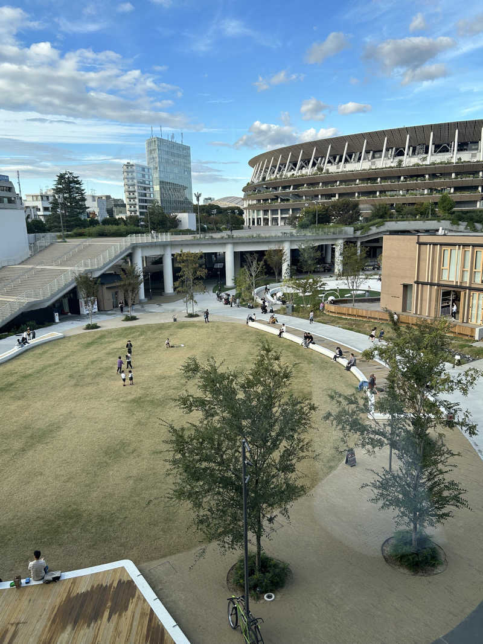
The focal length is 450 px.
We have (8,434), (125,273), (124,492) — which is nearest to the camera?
(124,492)

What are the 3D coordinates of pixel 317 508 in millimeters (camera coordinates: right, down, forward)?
(2434, 5992, 14445)

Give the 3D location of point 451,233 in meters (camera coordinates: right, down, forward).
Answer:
(16.82, -7.12, 36.06)

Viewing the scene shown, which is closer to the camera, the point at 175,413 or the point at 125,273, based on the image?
the point at 175,413

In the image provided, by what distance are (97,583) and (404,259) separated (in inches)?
1372

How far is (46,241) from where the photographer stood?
58.8 meters

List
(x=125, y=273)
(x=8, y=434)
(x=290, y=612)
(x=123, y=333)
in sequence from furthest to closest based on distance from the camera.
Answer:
(x=125, y=273) > (x=123, y=333) > (x=8, y=434) > (x=290, y=612)

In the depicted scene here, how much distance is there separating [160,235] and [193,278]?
1067 centimetres

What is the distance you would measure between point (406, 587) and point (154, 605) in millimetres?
6121

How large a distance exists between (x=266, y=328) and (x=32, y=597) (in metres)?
29.0

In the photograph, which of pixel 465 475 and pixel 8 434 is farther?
pixel 8 434

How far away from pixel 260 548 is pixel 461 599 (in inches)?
191

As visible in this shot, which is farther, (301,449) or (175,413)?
(175,413)

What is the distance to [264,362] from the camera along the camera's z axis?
495 inches

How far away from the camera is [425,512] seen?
11.5 m

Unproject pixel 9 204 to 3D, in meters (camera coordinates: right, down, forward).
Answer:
(-27.97, -14.11, 54.19)

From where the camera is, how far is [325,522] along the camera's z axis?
13.7 metres

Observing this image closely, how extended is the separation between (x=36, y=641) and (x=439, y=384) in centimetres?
1111

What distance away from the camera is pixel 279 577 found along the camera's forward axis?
1141cm

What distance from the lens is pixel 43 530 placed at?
536 inches

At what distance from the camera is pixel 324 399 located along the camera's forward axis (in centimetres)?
2298

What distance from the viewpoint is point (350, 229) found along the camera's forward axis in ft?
232

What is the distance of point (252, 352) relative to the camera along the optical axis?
1241 inches
